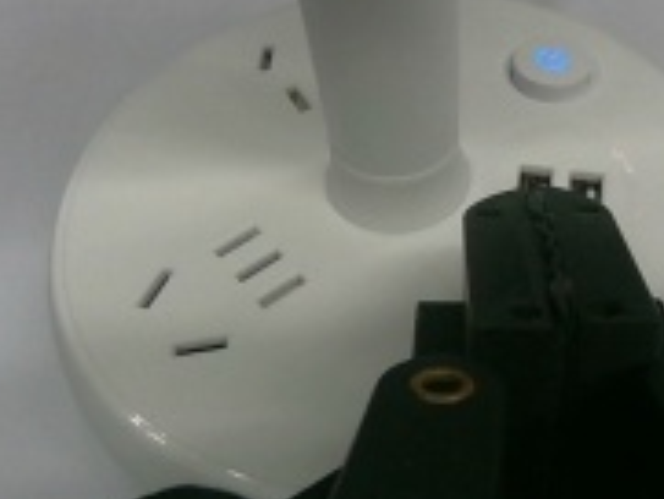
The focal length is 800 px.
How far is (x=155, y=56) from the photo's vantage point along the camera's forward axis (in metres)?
0.215

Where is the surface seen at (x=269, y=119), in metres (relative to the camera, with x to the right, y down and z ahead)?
(-0.011, -0.024, 0.151)

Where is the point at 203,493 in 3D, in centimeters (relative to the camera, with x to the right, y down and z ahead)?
(-1.0, 1.9, 6.4)

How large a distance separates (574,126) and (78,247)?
0.088 metres

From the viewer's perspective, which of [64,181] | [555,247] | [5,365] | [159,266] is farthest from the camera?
[64,181]

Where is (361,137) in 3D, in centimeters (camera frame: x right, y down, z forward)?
(0.5, -1.7, 12.1)

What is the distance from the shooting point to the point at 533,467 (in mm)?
78

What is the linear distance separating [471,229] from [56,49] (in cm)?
16.2

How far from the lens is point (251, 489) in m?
0.109

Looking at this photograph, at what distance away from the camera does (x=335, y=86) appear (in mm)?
116

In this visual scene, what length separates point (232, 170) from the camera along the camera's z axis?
5.69 inches

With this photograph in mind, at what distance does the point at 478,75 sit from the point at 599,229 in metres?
0.068

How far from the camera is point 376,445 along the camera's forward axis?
65 millimetres

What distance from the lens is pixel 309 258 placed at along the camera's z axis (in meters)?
0.129

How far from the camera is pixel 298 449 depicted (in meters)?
0.111

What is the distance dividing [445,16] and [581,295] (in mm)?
47

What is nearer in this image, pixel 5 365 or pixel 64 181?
pixel 5 365

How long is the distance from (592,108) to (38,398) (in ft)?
0.380

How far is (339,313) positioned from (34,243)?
87mm

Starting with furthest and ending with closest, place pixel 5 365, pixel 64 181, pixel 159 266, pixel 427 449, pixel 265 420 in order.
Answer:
pixel 64 181 > pixel 5 365 > pixel 159 266 > pixel 265 420 > pixel 427 449

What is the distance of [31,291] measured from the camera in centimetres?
17.3

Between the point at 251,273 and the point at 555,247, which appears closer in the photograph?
the point at 555,247

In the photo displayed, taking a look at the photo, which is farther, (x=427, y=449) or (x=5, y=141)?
(x=5, y=141)
